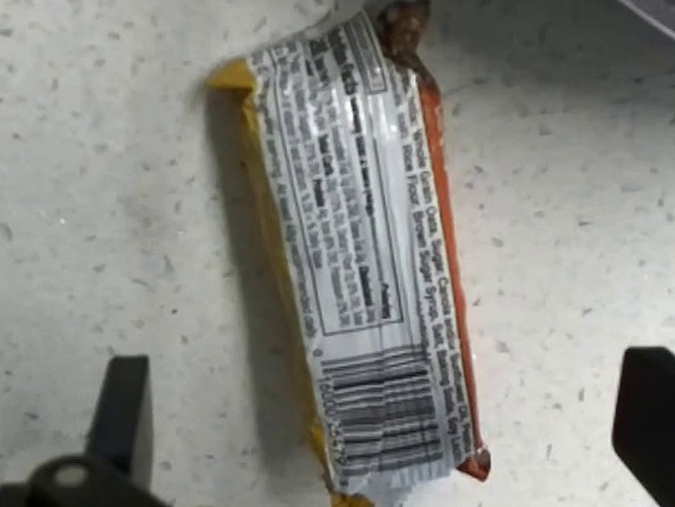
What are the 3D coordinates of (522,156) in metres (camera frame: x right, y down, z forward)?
(0.043, -0.023, 0.214)

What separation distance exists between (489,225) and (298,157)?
6.0cm

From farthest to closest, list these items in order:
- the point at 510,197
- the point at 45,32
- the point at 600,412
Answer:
1. the point at 600,412
2. the point at 510,197
3. the point at 45,32

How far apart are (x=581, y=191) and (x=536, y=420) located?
0.06 meters

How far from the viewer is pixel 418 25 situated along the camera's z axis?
183mm

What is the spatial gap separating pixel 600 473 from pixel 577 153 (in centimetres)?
9.1

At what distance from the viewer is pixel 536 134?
0.699ft

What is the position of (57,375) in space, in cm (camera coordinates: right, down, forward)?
(-7.2, 3.2, 21.6)

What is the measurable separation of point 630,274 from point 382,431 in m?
0.08

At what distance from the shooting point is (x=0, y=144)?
0.20 m

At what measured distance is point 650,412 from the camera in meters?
0.16

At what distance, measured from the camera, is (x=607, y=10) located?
0.676ft

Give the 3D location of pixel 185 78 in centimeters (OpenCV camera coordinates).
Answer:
(-3.5, -4.0, 19.7)

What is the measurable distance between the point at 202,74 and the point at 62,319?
7.1cm

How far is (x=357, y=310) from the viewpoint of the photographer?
192mm

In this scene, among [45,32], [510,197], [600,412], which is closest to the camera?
[45,32]

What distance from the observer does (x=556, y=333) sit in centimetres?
23.1

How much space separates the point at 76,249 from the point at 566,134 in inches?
4.72

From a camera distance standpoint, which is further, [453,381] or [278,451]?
[278,451]

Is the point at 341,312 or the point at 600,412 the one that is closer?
the point at 341,312

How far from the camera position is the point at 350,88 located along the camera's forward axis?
17.9 cm

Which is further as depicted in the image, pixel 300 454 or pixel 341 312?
pixel 300 454

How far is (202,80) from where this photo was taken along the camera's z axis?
0.20 metres
